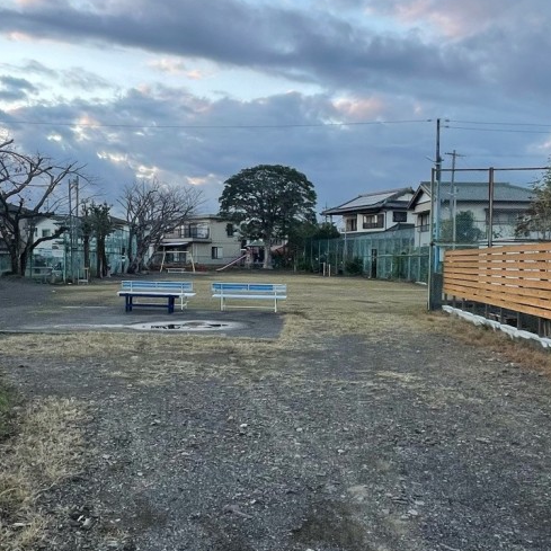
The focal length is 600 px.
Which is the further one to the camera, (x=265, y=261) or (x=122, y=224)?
(x=265, y=261)

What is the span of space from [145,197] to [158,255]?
1868 cm

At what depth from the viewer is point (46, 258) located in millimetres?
33295

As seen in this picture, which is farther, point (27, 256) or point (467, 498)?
point (27, 256)

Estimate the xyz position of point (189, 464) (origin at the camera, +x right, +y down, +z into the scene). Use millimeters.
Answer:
(-619, 1350, 4200)

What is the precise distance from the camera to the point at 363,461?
4406mm

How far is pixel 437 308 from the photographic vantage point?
15027 millimetres

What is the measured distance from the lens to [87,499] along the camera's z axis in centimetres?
354

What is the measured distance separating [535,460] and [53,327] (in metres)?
9.10

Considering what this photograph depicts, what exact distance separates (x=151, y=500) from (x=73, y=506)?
1.51ft

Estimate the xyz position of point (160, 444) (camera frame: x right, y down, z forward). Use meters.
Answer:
(-0.91, 1.32, 4.59)

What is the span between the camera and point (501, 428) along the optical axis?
5.30 metres

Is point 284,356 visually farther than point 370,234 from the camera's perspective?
No

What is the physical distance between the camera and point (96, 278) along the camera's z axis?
30775 mm

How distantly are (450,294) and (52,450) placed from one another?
11174mm

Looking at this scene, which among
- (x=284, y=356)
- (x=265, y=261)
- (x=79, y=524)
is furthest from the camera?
(x=265, y=261)

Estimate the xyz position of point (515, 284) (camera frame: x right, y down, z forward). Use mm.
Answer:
(3775, 155, 9992)

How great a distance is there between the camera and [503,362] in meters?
8.29

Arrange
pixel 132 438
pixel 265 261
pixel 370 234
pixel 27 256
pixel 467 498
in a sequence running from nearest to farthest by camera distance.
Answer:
pixel 467 498
pixel 132 438
pixel 27 256
pixel 370 234
pixel 265 261

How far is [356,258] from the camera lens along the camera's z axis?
3700cm

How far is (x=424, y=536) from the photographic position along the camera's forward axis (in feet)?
10.8

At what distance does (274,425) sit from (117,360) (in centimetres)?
348

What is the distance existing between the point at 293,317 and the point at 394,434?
870 centimetres
